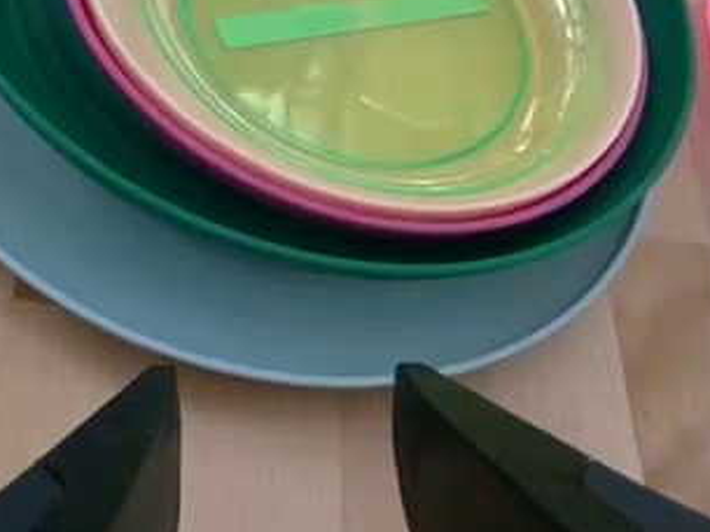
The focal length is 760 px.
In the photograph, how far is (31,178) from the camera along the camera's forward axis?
0.644 feet

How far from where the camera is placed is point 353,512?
7.77 inches

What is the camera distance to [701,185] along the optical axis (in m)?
0.303

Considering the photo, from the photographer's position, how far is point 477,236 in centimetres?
21.3

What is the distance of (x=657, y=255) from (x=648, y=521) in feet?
0.737

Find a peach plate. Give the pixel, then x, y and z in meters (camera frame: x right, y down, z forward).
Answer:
(615, 61), at (0.076, -0.061, 0.249)

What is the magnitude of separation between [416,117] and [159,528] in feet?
0.587

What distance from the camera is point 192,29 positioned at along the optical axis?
230mm

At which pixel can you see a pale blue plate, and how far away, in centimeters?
(171, 290), 19.8 centimeters

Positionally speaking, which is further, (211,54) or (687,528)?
(211,54)

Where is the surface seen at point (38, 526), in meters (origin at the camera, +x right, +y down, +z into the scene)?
(-0.026, 0.021, 0.059)

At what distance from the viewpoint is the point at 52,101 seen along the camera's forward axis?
0.185 m

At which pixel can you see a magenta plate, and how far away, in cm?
(148, 92), 19.3 cm

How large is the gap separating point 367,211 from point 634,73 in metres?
0.100

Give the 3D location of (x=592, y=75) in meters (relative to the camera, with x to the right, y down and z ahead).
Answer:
(0.069, -0.057, 0.247)

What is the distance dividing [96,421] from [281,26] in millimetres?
186

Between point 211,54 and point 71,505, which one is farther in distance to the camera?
point 211,54

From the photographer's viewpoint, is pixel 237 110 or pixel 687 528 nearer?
pixel 687 528

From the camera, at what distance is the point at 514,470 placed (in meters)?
0.077

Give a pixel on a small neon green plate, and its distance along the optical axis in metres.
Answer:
(367, 19), 0.254 metres

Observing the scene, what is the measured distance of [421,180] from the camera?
218 millimetres
